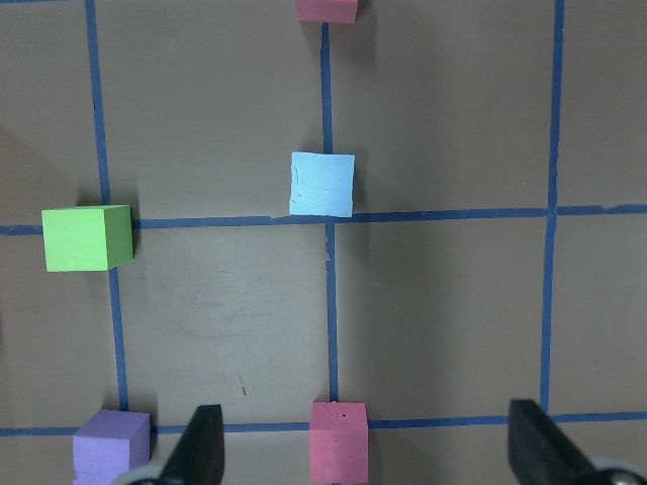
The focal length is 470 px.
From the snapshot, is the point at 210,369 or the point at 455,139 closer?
the point at 455,139

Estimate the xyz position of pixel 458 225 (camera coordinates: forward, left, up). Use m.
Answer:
(0.511, -0.144, 0.020)

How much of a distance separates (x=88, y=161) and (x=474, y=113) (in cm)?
41.4

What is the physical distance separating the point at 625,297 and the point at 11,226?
0.681 m

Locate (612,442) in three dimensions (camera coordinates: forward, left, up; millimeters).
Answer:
(543, -333, -230)

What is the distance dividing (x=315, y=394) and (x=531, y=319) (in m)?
0.257

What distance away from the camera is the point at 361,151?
0.501 meters

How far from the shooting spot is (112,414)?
1.728ft

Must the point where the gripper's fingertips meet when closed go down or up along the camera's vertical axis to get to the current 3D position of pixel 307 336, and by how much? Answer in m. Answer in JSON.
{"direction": "down", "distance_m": 0.047}

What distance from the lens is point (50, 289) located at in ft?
1.708

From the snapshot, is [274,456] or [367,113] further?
[274,456]

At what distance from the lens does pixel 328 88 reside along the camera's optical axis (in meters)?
0.493

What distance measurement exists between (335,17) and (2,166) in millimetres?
386

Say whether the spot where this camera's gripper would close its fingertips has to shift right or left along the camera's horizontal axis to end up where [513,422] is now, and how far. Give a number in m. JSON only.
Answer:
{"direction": "right", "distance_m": 0.044}

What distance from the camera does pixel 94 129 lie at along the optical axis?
0.498m

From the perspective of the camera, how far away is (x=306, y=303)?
52.2 cm

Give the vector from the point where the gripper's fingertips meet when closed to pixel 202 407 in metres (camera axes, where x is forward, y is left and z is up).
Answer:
(-0.017, 0.050, 0.007)

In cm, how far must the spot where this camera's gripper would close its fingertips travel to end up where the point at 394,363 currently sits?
38.4

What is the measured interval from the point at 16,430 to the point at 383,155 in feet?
1.728

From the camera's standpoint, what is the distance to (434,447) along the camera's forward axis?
54.4 cm

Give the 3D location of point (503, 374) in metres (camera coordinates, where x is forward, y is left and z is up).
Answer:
(0.533, -0.202, -0.148)

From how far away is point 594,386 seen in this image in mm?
534

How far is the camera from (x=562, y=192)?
506mm

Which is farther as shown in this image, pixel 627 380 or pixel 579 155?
pixel 627 380

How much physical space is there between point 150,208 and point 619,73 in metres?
0.518
